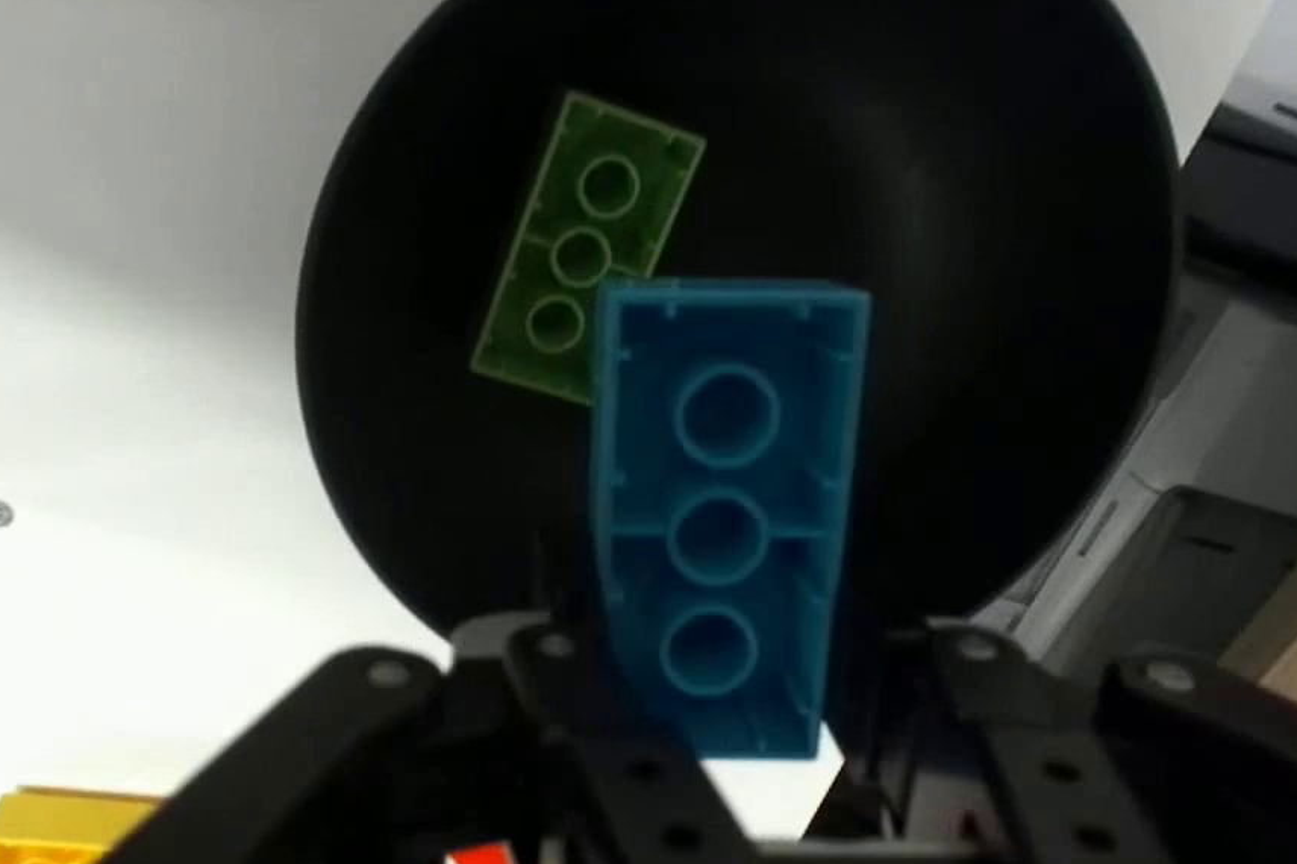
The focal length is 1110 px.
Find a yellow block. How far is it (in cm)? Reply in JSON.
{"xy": [55, 831], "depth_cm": 32.0}
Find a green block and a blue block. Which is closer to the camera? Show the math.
Green block: at (620, 161), depth ≈ 23.0 cm
Blue block: at (714, 573), depth ≈ 14.4 cm
Compare the depths: 14.4 < 23.0
Closer: blue block
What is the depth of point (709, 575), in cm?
14.4
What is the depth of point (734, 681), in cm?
14.8
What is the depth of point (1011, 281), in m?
0.246
